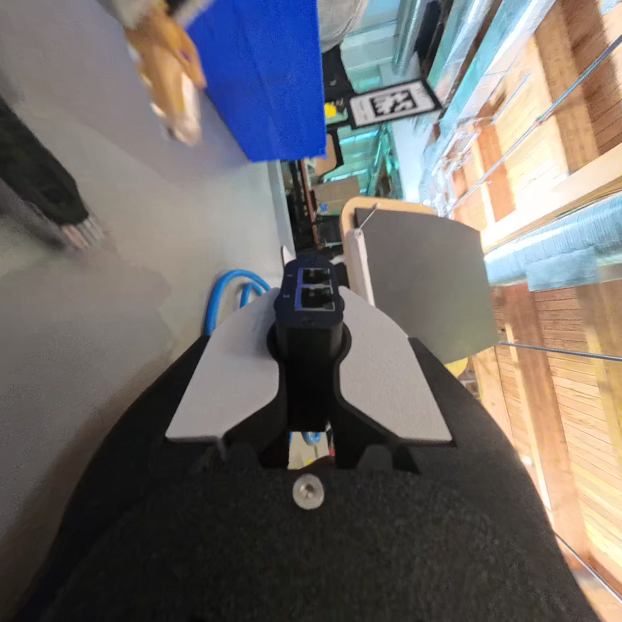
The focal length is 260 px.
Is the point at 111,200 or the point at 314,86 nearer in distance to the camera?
the point at 111,200

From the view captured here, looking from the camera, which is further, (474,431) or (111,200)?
(111,200)

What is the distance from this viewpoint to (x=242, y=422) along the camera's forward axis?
6.5 cm

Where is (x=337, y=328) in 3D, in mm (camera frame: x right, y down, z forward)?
(8, 6, 81)

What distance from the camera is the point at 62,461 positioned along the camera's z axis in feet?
0.238

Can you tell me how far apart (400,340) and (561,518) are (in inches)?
219.60

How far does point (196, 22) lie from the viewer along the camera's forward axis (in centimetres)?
17.2

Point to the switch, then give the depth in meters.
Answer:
(309, 303), 0.091 meters

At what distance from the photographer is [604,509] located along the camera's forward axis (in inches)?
123.81

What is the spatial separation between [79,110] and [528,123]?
15.741 feet

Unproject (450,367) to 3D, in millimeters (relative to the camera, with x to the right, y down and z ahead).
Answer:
(254, 103, 476)

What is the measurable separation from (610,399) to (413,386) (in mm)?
3753

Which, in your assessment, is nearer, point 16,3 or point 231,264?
point 16,3

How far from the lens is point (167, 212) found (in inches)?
5.60

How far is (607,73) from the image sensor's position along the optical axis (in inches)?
91.93

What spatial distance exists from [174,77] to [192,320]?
0.351 feet

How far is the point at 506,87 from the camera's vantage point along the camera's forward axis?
3.528 meters

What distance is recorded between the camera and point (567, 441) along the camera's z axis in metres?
3.566
